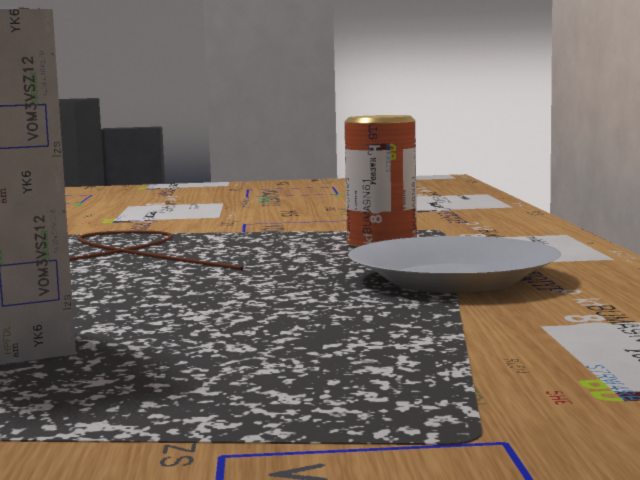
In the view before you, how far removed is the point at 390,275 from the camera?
0.749 meters

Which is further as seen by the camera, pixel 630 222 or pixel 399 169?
pixel 630 222

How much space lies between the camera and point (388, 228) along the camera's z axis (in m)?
0.922

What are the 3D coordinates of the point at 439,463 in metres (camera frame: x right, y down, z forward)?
(0.050, 0.094, 0.423)

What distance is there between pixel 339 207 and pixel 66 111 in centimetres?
213.7

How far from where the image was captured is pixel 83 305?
737 mm

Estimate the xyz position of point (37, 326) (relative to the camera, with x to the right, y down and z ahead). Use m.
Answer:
(-0.165, 0.051, 0.591)

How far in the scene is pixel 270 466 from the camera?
1.395 ft

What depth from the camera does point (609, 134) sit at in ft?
4.425

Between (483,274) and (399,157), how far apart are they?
22.9 centimetres

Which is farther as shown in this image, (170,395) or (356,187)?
(356,187)

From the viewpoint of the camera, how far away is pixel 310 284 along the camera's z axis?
0.789 m

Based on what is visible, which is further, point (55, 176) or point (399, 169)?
point (399, 169)

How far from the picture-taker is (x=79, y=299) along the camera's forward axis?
757 millimetres

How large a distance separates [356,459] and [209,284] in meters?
0.388

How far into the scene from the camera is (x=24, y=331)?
588 millimetres

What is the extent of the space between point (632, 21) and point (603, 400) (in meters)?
0.867
